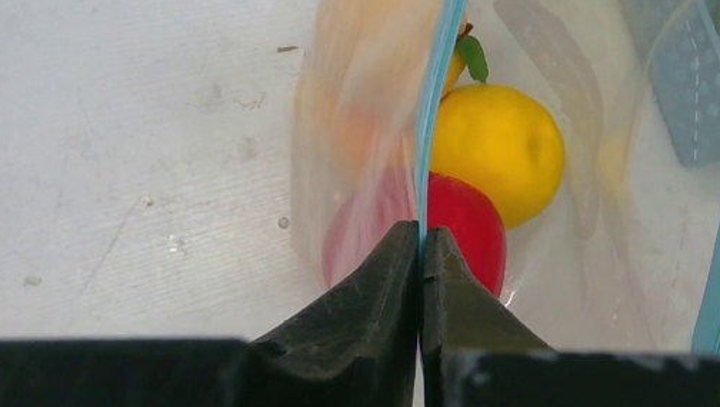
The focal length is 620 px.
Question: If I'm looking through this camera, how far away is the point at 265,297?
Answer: 37 cm.

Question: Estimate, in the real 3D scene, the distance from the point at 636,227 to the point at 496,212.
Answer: 19 cm.

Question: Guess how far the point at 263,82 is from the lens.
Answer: 39 cm.

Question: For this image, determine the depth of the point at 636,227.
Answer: 39 cm.

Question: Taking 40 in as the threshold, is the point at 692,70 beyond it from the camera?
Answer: No.

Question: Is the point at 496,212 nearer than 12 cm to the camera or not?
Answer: No.

